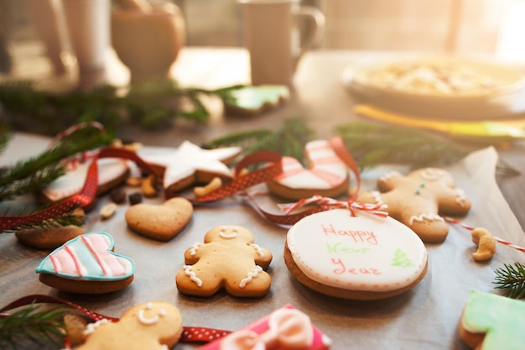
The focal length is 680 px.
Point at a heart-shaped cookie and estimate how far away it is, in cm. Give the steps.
Position in the image: (87, 265)
Opposite edges: (36, 269), (134, 264)
Size in the image = sqrt((134 - 36)**2 + (269 - 264)**2) = 98 px
Physical size ~ 6.7 cm
Depth = focal length * physical size / size in the image = 680 * 6.7 / 98 = 46.5 cm
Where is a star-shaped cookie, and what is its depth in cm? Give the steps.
Position in the image: (191, 164)
Opposite edges: (142, 159), (240, 153)
Size in the image = sqrt((240 - 142)**2 + (159 - 153)**2) = 98 px
Physical size ~ 8.4 cm
Depth = focal length * physical size / size in the image = 680 * 8.4 / 98 = 58.3 cm
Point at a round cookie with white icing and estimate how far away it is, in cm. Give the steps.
Position in the image: (355, 254)
Opposite edges: (284, 248), (425, 264)
Size in the image = sqrt((425 - 284)**2 + (264 - 248)**2) = 142 px
Physical size ~ 9.7 cm
Depth = focal length * physical size / size in the image = 680 * 9.7 / 142 = 46.5 cm
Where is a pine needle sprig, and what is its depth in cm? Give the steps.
Position in the image: (397, 146)
Opposite edges: (335, 131), (466, 154)
Size in the image = sqrt((466 - 335)**2 + (154 - 131)**2) = 133 px
Physical size ~ 12.0 cm
Depth = focal length * physical size / size in the image = 680 * 12.0 / 133 = 61.4 cm
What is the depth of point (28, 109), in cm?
71.8
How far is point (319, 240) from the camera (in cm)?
47.6
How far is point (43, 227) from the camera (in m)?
0.510
